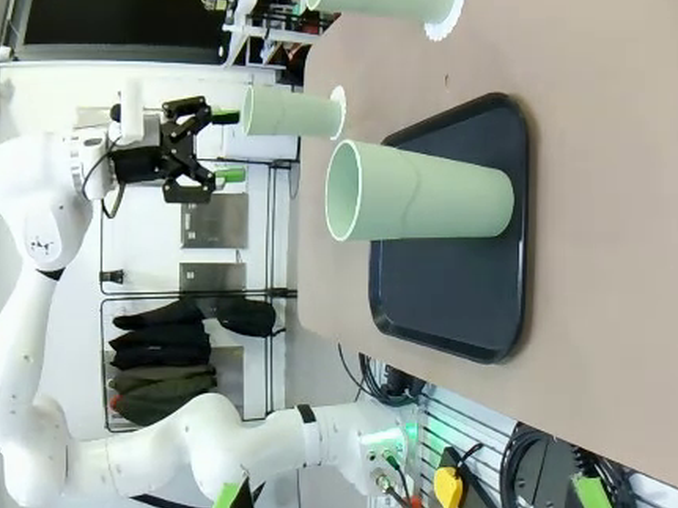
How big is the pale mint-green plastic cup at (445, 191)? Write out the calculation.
Actual span ≈ 17.1 cm
Endpoints: (326, 191), (512, 191)
Span in pixels = 512 − 326 = 186 px
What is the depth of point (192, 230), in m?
4.10
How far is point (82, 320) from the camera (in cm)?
388.2
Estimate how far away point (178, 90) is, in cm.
393.1
